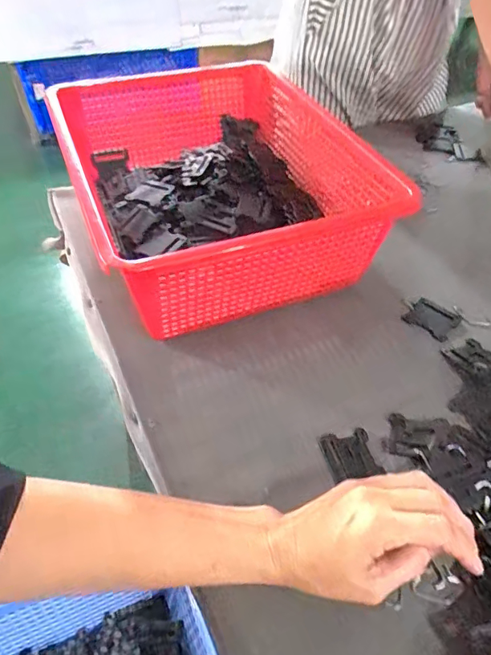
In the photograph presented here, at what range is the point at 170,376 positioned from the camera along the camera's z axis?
451 millimetres

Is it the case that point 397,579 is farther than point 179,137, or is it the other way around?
point 179,137

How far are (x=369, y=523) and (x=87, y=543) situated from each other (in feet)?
0.578

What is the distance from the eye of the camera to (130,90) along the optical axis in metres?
0.630

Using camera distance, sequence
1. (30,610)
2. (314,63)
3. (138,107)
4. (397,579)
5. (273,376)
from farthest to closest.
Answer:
(314,63)
(138,107)
(273,376)
(30,610)
(397,579)

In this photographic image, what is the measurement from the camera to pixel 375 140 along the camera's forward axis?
0.905m

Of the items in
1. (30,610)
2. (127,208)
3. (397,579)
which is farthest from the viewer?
(127,208)

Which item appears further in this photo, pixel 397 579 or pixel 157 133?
pixel 157 133

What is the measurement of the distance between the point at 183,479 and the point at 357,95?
702mm

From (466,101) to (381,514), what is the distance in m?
0.875

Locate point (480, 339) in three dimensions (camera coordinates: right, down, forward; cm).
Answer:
(25.3, 1.2, 50.2)

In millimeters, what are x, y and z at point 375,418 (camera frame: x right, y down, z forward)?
(119, 83, 428)

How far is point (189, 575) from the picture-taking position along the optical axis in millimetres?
305

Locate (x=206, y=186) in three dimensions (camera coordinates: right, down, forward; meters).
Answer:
(-0.051, -0.185, 0.614)

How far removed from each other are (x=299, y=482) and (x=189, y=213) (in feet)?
1.172

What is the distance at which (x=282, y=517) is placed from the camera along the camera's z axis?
1.093 ft

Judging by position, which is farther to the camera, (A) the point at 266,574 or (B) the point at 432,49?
(B) the point at 432,49

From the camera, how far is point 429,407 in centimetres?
43.2

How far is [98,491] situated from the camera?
0.315 m

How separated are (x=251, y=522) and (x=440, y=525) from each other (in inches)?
4.79

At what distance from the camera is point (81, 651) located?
398mm

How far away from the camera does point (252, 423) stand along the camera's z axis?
0.431 meters

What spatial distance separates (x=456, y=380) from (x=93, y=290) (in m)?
0.388
